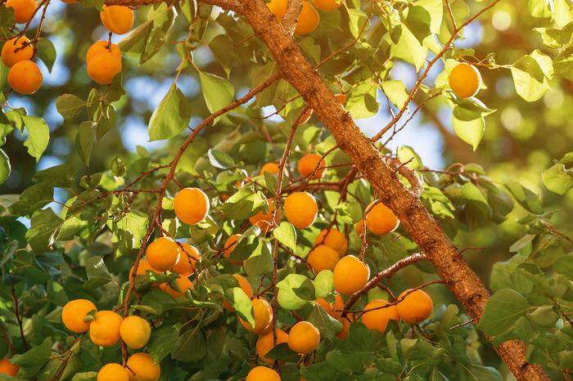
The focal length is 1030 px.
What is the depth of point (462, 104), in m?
1.24
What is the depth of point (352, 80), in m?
1.33
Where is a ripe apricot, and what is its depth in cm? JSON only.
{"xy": [191, 205], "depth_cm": 116.7}
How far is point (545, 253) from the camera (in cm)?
127.8
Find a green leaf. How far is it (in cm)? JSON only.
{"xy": [170, 115], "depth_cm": 127.4}
